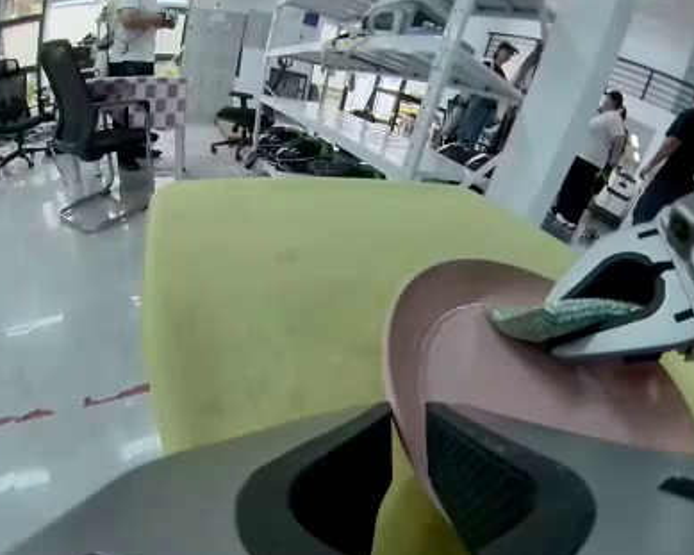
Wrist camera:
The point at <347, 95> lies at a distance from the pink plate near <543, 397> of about 6891 millimeters.
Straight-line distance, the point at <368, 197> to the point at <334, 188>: 54 millimeters.
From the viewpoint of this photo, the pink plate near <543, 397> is 131 millimeters away.
